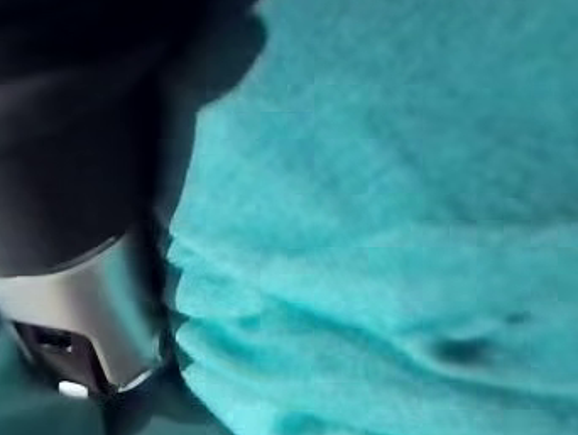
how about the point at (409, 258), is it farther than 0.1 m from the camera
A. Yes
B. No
B

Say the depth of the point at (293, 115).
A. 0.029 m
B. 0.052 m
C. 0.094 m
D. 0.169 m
B

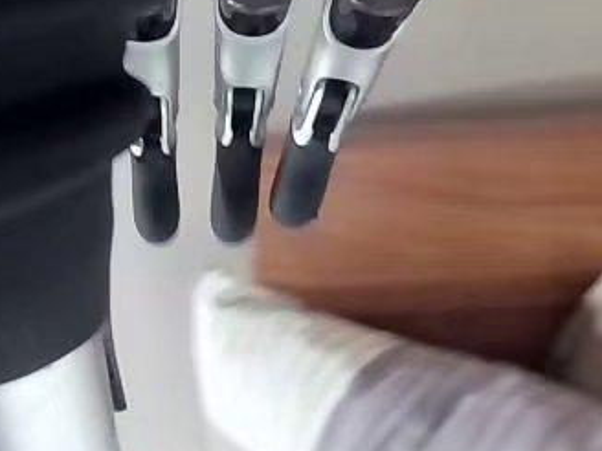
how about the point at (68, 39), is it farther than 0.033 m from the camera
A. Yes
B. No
A

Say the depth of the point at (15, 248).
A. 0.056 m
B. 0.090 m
A

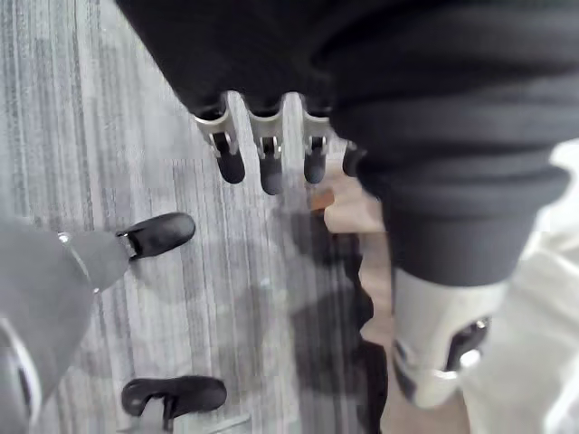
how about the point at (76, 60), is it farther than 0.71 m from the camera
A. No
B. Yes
A

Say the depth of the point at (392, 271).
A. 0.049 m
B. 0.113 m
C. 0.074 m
C

